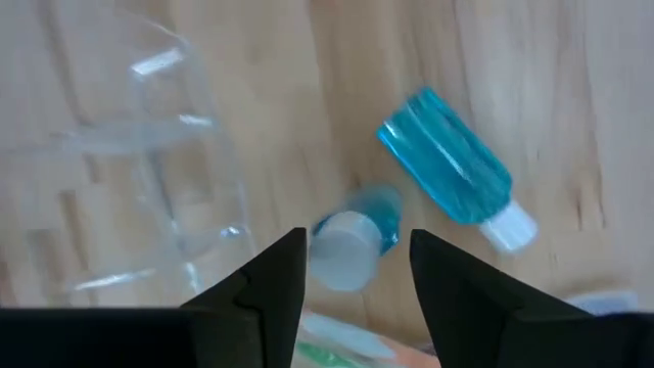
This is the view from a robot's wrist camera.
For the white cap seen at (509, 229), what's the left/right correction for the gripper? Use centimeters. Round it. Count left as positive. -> -8
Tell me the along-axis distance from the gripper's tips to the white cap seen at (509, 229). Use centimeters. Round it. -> 4
